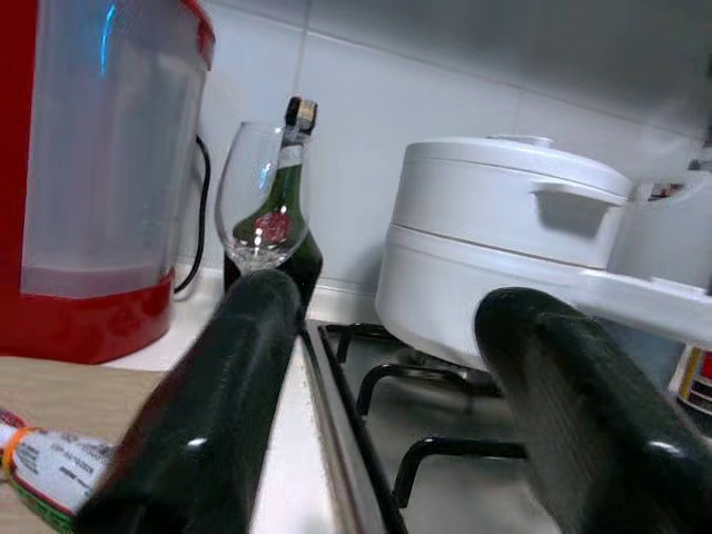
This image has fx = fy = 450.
Which is at a greater distance from the camera, pixel column 391, row 76 or the packet at pixel column 45, row 467?
=> Pixel column 391, row 76.
Estimate the camera's range to pixel column 463, row 378. Answer in millimetres.
=> About 366 mm.
Let me know the depth of pixel column 407, row 227. Answer in millimetres.
=> About 371 mm.
